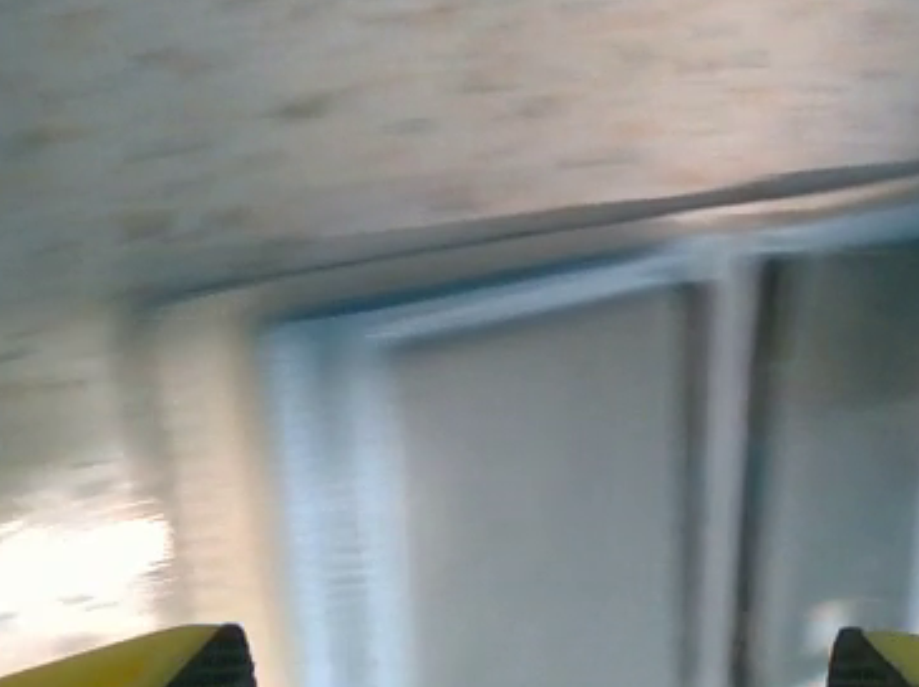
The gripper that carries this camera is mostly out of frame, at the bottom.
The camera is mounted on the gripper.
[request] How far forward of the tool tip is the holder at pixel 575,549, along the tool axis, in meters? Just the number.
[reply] 0.057
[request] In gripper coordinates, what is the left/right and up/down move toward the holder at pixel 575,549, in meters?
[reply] right by 0.006 and down by 0.032
